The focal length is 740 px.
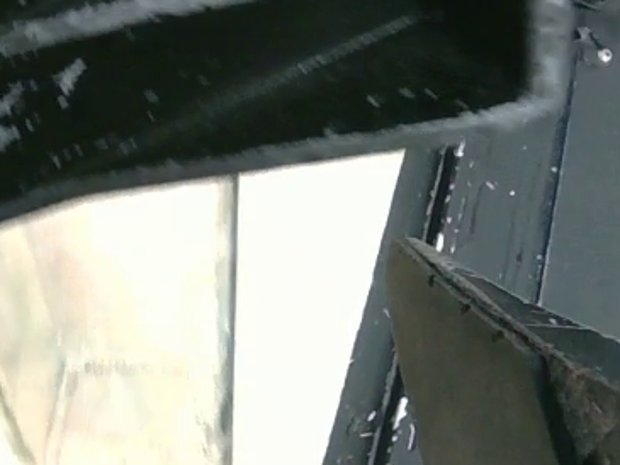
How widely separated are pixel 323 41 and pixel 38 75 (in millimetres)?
29

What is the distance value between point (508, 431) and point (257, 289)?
0.285 meters

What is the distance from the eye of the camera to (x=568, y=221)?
0.453 metres

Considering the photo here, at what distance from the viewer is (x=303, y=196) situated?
0.406m

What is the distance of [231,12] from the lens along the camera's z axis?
0.070m

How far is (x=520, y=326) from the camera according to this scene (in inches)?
4.13

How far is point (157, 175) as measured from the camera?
0.264ft

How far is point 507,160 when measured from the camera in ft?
1.488

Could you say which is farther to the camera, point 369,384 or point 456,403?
point 369,384

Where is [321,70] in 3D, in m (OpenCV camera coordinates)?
(0.001, -0.017, 0.077)

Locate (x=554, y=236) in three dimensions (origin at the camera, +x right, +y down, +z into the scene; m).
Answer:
(0.134, 0.001, 0.448)

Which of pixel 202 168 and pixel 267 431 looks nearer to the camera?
pixel 202 168

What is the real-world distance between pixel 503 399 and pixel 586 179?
1.269 feet

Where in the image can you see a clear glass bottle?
(128,335)

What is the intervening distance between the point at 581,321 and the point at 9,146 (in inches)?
16.11

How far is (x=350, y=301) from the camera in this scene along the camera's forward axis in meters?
0.402

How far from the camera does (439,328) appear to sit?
12.8 centimetres

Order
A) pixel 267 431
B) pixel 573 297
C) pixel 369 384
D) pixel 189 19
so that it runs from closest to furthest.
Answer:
pixel 189 19, pixel 267 431, pixel 369 384, pixel 573 297
